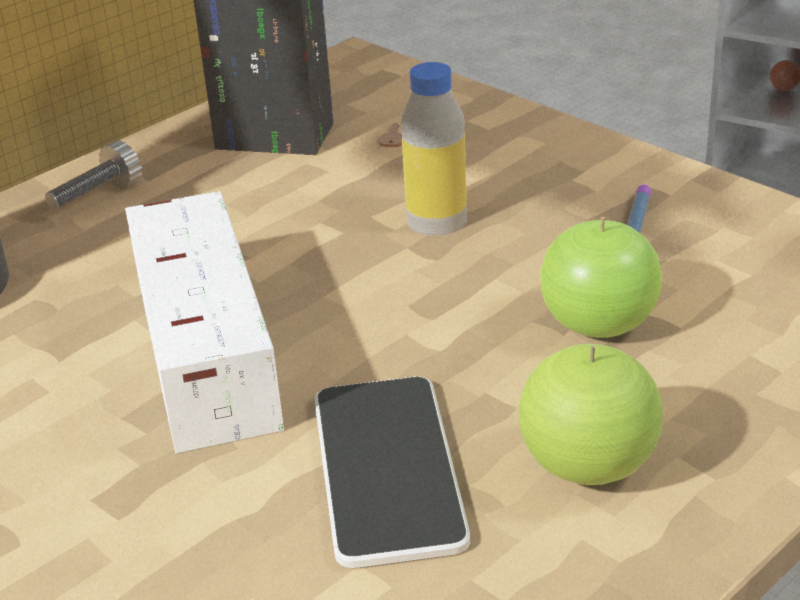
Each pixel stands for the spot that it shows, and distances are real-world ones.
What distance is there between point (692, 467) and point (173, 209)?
15.73 inches

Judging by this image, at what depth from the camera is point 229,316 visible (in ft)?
2.77

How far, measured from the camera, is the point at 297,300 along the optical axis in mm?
972

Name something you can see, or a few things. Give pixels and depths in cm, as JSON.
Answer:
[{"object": "box", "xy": [204, 323], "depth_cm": 83.9}, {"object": "bottle", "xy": [434, 153], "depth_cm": 99.5}]

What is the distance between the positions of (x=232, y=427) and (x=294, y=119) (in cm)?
37.5

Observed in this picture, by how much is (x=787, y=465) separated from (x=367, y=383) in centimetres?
26.3

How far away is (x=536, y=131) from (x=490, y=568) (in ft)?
1.70

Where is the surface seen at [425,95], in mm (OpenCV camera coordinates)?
(18, -147, 979)

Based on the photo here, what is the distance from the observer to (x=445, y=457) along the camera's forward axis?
2.659ft

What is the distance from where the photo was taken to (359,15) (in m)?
3.11

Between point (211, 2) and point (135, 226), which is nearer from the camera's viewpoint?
point (135, 226)

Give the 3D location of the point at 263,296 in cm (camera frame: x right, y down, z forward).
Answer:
(-9.8, -0.3, 97.8)

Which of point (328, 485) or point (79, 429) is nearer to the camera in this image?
point (328, 485)

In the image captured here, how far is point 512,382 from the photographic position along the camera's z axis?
88.0cm

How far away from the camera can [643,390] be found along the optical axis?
76.3 centimetres

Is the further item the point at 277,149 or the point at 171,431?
the point at 277,149

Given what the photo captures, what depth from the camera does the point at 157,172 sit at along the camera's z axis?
114.2 cm

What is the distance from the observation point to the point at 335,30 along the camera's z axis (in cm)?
304.5
